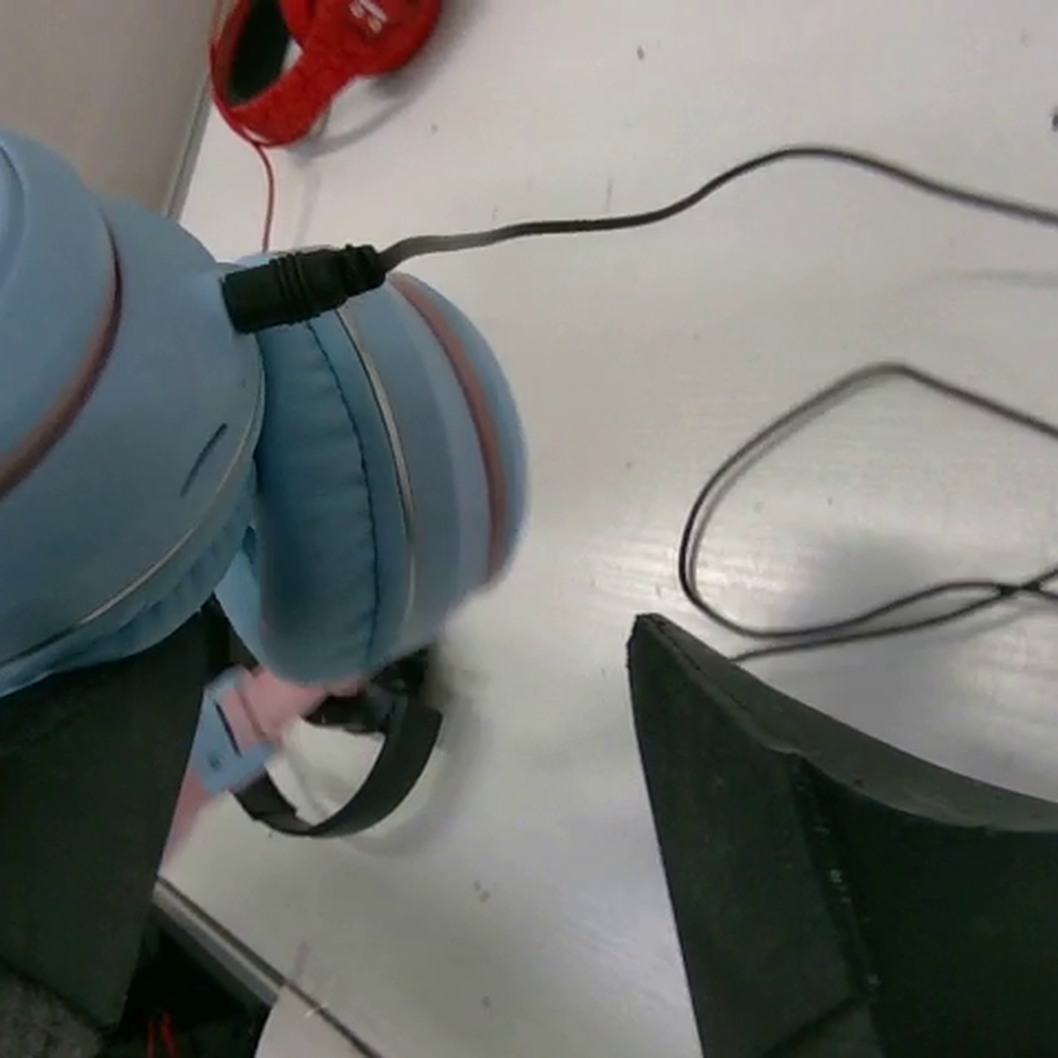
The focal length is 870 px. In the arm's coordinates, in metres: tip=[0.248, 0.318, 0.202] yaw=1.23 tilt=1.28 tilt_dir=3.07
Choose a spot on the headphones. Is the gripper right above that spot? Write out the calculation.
Headphones: at (351, 38)
Spot straight below the gripper: (412, 633)
Gap right in the image ≈ -0.167 m
Gap up in the image ≈ 0.345 m
Image right, in the arm's axes = (cos(yaw), sin(yaw)) = (cos(1.23), sin(1.23)) = (0.334, 0.942)
Image up, in the arm's axes = (-sin(yaw), cos(yaw)) = (-0.942, 0.334)
Move = gap right · image right + gap up · image up = -0.167 · (0.334, 0.942) + 0.345 · (-0.942, 0.334) = (-0.381, -0.042) m
New position = tip + move = (0.248, 0.318) + (-0.381, -0.042) = (-0.133, 0.276) m
Distance to move = √((-0.381)² + (-0.042)²) = 0.383 m
Lined up (within 0.02 m)? 0.383 ≥ 0.02, so no
